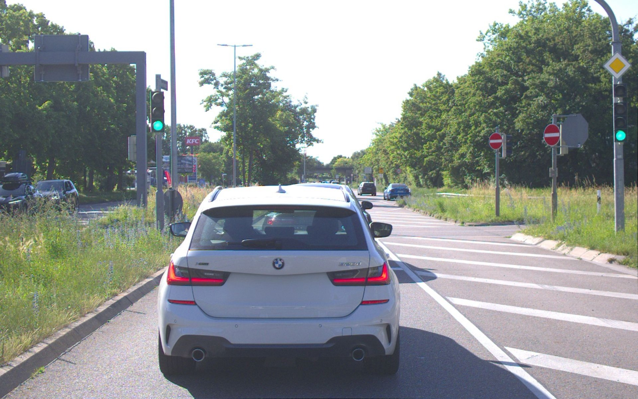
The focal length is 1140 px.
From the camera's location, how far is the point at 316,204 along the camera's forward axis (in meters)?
8.25

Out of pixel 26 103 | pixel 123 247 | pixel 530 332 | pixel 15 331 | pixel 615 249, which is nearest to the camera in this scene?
pixel 15 331

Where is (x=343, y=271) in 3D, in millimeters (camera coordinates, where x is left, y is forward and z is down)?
(-182, 7666, 511)

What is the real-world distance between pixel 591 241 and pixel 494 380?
1588cm

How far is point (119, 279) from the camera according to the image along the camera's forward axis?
527 inches

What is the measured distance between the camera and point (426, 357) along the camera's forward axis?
9.78 meters

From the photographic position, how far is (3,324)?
9.80 m

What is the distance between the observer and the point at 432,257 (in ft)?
73.1

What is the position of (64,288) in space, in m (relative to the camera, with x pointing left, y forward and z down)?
(2.71, 12.22, 0.99)

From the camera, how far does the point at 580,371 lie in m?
9.18

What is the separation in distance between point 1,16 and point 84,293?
64488mm

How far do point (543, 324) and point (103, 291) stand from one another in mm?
4939

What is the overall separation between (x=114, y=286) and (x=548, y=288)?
6314 millimetres

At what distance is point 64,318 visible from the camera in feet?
35.5

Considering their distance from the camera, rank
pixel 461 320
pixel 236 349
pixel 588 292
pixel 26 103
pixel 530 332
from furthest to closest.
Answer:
pixel 26 103 → pixel 588 292 → pixel 461 320 → pixel 530 332 → pixel 236 349

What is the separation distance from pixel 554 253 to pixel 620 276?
5643mm

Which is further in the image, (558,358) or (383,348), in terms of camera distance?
(558,358)

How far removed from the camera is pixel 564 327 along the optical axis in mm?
11976

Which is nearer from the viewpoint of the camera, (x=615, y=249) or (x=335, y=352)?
(x=335, y=352)

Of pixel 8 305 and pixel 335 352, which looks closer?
pixel 335 352

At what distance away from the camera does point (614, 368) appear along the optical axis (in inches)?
369

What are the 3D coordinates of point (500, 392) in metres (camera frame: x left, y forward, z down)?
(-1.31, 8.16, 1.40)

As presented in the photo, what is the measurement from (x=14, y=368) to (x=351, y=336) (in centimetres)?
272
